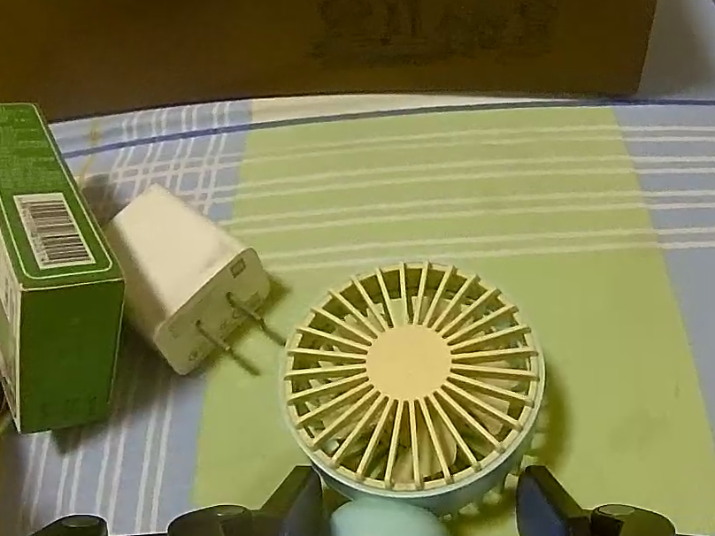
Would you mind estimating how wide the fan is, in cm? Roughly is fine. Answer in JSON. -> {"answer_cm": 6}
